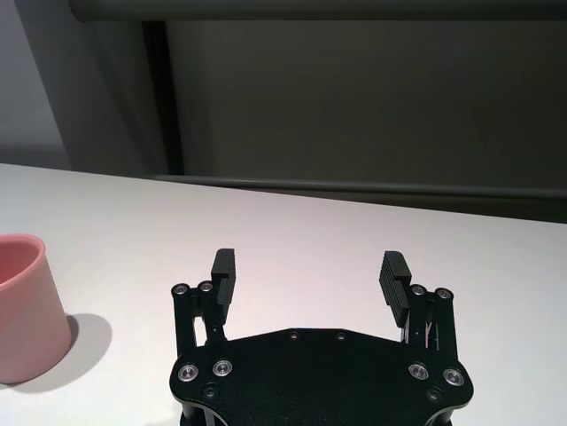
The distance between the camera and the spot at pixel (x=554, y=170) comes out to 86.6 cm.
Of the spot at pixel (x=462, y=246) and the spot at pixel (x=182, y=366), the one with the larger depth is the spot at pixel (x=462, y=246).
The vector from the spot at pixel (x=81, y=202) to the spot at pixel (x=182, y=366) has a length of 42.7 cm.
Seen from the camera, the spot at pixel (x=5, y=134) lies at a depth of 59.6 cm.
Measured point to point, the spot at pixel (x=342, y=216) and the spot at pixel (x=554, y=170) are 75.8 cm apart.
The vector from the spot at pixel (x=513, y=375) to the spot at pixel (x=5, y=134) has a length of 77.5 cm.
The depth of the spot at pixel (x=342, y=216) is 42.4 cm.
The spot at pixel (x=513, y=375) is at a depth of 23.9 cm.
